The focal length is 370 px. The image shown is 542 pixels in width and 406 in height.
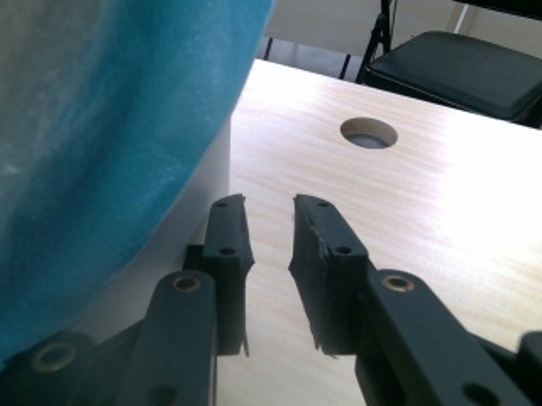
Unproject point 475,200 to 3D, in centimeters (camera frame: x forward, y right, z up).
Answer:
(27.7, 14.5, 0.2)

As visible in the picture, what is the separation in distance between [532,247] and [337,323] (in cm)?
22.6

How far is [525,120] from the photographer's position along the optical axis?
864mm

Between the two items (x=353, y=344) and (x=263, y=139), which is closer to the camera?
(x=353, y=344)

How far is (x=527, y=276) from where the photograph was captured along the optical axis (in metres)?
0.232

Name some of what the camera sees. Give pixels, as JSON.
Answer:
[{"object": "bag", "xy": [48, 127]}]

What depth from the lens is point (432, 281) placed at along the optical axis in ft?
0.736

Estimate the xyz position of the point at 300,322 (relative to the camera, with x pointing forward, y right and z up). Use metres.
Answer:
(0.200, 0.015, -0.064)

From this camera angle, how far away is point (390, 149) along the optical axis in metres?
0.316

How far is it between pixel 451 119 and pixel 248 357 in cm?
29.3

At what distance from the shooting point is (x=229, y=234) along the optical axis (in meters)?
0.086

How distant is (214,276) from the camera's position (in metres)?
0.077

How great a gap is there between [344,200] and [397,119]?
128 mm

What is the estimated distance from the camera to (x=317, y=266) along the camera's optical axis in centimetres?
8.3

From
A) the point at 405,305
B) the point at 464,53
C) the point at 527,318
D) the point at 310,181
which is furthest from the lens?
the point at 464,53

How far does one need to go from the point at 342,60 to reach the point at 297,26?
1.801 feet

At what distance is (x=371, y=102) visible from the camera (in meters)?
0.372

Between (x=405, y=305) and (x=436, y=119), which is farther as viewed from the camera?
(x=436, y=119)
